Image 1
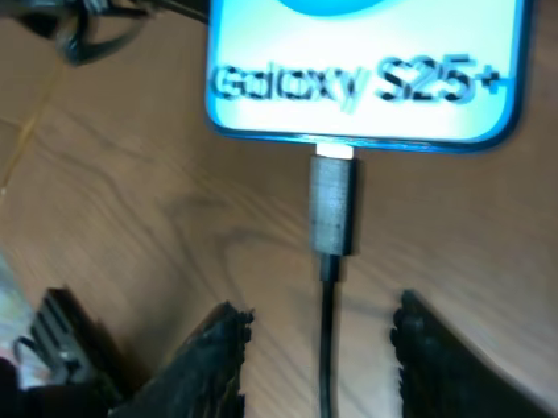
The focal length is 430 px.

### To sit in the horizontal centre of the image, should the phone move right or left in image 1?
Left

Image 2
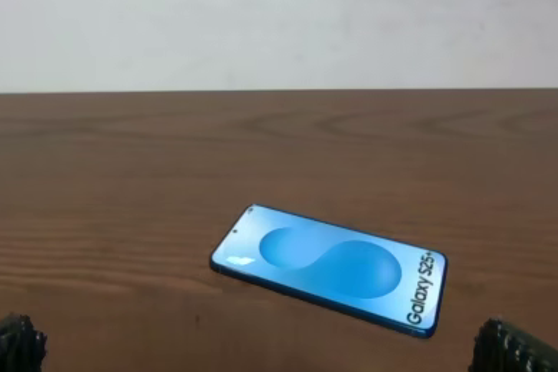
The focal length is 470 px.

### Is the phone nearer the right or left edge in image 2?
Right

